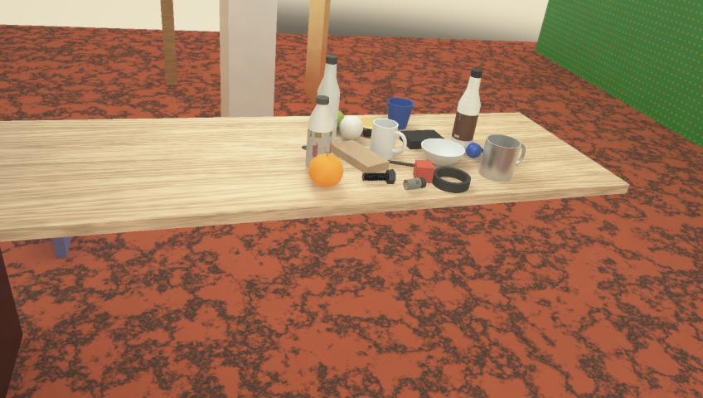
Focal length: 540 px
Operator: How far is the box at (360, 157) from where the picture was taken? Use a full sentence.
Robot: The image puts the box at (360, 157) at a depth of 1.37m.
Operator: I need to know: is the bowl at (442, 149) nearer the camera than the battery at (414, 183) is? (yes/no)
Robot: no
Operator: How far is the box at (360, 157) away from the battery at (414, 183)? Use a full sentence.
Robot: The estimated distance from the battery at (414, 183) to the box at (360, 157) is 0.17m.
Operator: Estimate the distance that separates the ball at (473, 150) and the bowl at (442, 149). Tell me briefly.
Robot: Straight-line distance, the ball at (473, 150) to the bowl at (442, 149): 0.08m.
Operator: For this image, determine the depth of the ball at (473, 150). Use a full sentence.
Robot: From where the picture was taken, the ball at (473, 150) is about 1.47m away.
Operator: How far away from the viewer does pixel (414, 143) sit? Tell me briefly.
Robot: The estimated depth of pixel (414, 143) from the camera is 1.50m.
